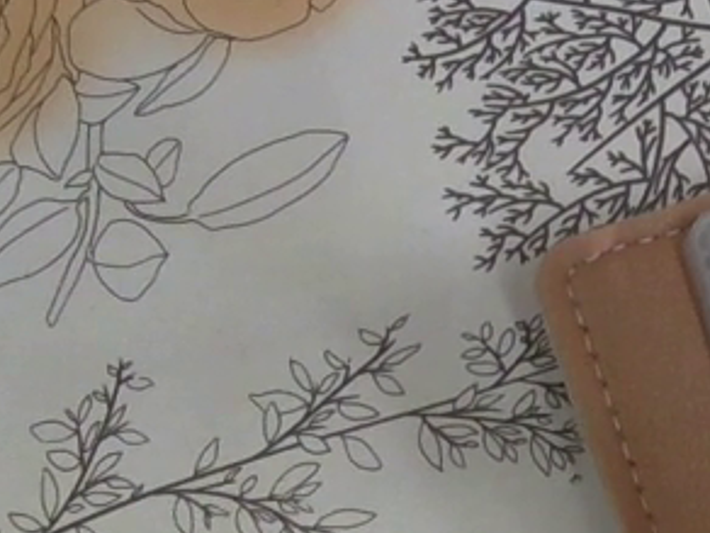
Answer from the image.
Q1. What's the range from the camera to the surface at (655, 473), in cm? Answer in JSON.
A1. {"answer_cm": 9.8}

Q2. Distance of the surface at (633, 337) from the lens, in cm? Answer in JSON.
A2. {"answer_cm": 10.1}

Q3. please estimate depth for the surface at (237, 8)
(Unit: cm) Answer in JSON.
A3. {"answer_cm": 12.2}

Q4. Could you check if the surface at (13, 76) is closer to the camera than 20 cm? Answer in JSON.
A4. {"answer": true}

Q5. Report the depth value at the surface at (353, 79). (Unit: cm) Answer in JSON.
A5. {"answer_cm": 11.7}

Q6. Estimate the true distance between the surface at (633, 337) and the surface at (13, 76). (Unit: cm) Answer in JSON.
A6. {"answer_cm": 8.1}

